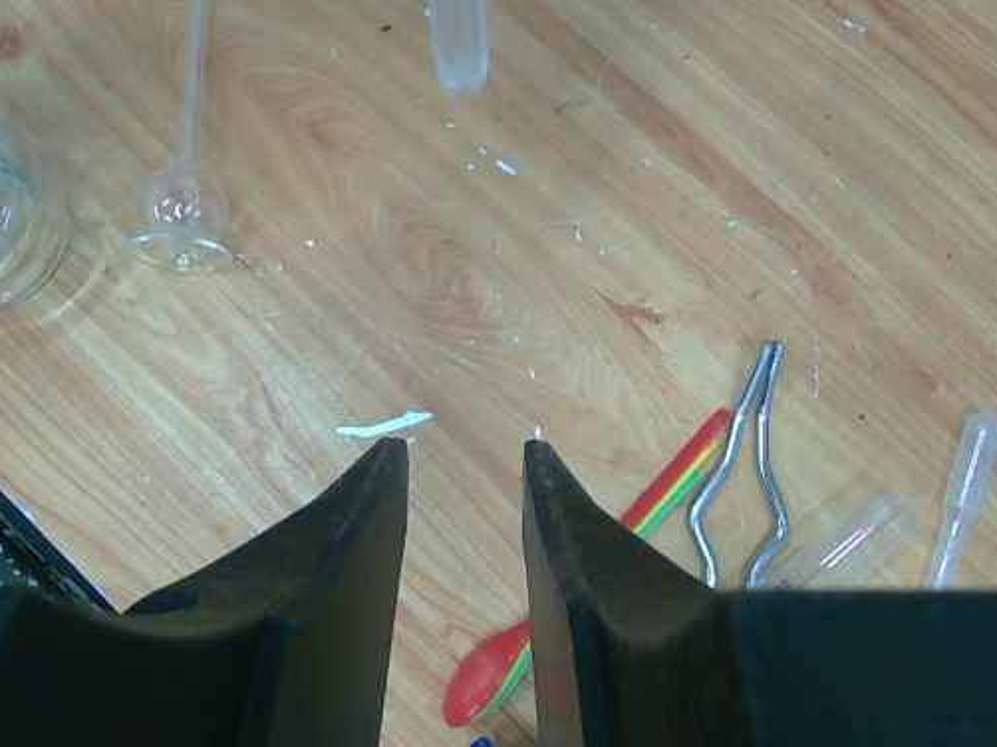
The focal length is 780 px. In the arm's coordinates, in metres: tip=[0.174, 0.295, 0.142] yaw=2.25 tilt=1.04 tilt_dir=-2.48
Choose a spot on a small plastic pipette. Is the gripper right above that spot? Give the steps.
Small plastic pipette: at (459, 42)
Going straight down, the gripper lands at: (465, 478)
Offset right in the picture ≈ -0.004 m
Offset up in the picture ≈ 0.167 m
Picture right, in the arm's axes = (cos(yaw), sin(yaw)) = (cos(2.25), sin(2.25)) = (-0.628, 0.778)
Picture up, in the arm's axes = (-sin(yaw), cos(yaw)) = (-0.778, -0.628)
Move = offset right × picture right + offset up × picture up = -0.004 × (-0.628, 0.778) + 0.167 × (-0.778, -0.628) = (-0.127, -0.108) m
Goal = tip + move = (0.174, 0.295) + (-0.127, -0.108) = (0.047, 0.187) m
Length of the move = √((-0.127)² + (-0.108)²) = 0.167 m
Lined up (within 0.02 m)? 0.167 ≥ 0.02, so no
